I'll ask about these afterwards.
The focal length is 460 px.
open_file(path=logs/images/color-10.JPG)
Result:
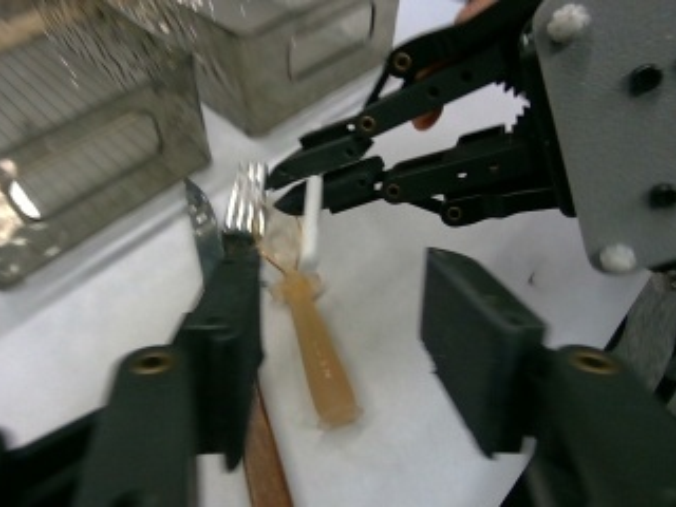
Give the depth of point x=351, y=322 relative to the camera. 23.7 cm
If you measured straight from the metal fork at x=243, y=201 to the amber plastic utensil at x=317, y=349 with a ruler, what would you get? 11.5 cm
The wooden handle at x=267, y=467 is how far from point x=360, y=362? 6.6 cm
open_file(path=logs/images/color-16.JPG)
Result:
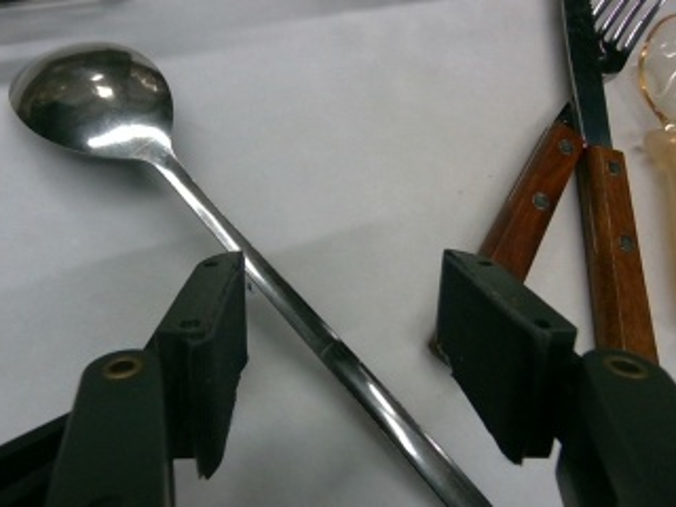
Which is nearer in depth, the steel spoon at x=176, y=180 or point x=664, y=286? The steel spoon at x=176, y=180
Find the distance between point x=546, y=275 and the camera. 15.5 cm
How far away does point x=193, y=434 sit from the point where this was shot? 6.7 cm
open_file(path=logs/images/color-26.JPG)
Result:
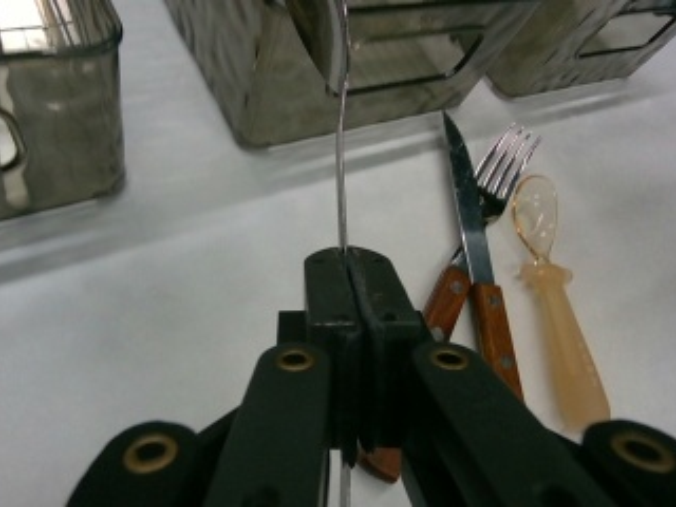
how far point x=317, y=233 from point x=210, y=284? 5.5 cm
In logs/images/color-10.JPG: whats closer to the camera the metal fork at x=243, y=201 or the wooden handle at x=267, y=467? The wooden handle
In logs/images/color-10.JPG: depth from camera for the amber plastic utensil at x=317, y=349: 20.9 cm
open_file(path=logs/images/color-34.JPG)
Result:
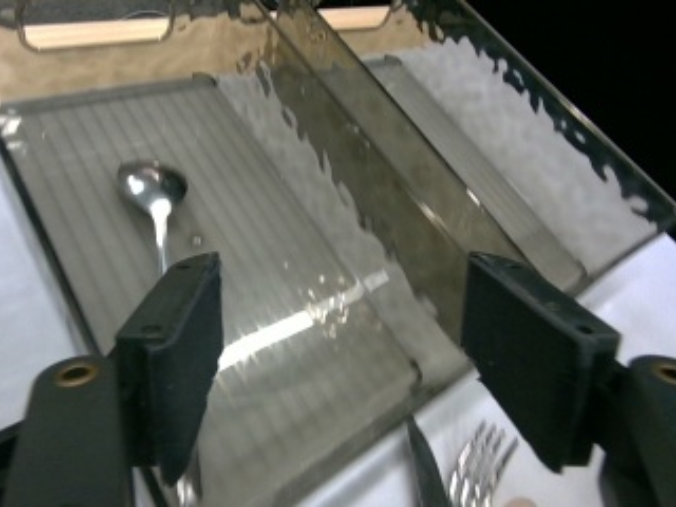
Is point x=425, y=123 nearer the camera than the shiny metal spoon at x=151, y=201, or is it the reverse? The shiny metal spoon at x=151, y=201
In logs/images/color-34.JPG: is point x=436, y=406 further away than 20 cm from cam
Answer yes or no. Yes
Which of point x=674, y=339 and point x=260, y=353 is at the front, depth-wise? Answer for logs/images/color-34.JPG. Point x=260, y=353
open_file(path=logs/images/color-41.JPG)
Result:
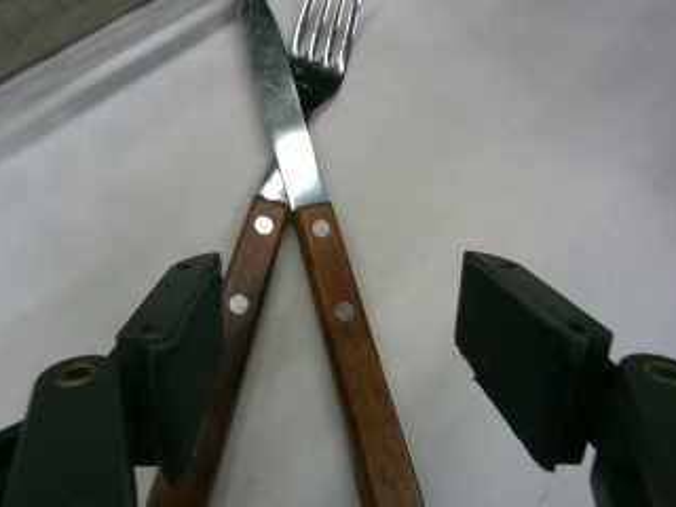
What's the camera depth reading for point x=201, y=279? 8.5 cm
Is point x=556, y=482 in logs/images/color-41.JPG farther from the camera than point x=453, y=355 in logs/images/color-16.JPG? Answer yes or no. Yes
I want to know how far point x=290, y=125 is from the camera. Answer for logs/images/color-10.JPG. 33.1 cm
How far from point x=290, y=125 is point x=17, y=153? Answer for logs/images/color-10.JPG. 17.9 cm
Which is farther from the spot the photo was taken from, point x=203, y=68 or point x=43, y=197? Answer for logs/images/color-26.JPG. Point x=203, y=68
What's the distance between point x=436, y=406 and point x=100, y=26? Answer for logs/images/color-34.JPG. 28.4 cm
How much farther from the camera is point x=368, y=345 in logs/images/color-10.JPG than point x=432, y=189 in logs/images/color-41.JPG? 5.5 cm
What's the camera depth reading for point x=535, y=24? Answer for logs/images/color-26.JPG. 27.0 cm
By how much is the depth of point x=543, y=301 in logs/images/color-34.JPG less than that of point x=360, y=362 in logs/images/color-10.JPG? 14.1 cm
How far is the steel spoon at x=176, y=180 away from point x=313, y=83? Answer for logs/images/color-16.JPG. 6.0 cm
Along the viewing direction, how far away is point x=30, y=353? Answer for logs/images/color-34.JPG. 18.9 cm
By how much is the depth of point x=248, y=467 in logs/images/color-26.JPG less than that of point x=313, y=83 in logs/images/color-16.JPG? 10.1 cm
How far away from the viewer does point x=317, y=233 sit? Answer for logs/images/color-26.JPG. 21.1 cm
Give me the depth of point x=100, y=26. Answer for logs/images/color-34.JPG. 25.2 cm
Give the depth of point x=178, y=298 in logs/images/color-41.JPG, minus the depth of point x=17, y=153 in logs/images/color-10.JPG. -12.0 cm
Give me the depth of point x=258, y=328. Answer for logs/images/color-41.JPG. 14.5 cm
